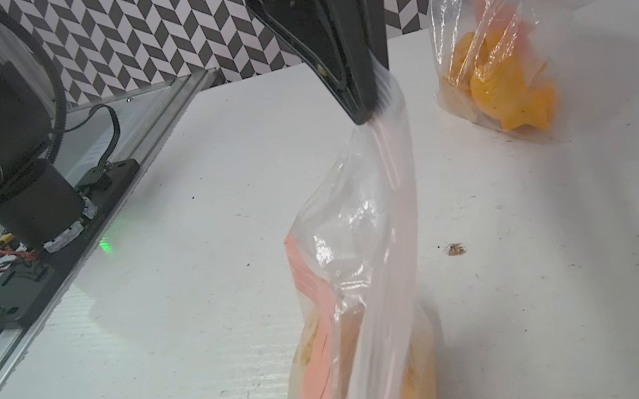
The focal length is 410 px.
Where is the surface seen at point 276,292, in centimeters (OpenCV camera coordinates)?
(-2.9, 6.0, 28.0)

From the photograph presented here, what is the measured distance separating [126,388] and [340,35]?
0.244 m

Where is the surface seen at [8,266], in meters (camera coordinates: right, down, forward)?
(-0.313, 0.064, 0.415)

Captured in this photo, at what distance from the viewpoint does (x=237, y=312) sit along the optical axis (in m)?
0.278

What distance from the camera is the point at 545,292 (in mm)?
215

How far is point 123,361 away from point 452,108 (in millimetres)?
311

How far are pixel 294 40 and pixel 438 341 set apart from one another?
15.6 cm

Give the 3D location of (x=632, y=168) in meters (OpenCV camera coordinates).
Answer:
(0.200, -0.018, 0.257)

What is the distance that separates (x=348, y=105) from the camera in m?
0.150

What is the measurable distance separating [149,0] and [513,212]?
0.581m

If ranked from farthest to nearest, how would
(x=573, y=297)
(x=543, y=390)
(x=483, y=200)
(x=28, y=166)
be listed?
(x=28, y=166), (x=483, y=200), (x=573, y=297), (x=543, y=390)

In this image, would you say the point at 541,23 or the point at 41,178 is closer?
the point at 541,23

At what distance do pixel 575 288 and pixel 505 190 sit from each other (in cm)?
8.1

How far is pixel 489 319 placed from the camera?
0.698ft

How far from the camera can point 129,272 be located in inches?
13.53

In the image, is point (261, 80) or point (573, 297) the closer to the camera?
point (573, 297)

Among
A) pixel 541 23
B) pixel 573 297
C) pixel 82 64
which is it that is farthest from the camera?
pixel 82 64

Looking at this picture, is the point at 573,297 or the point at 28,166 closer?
the point at 573,297

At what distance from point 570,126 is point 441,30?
123 millimetres

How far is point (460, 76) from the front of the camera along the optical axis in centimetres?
32.3

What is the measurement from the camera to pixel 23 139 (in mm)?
356

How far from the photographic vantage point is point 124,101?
664mm

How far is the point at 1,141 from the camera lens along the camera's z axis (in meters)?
0.337
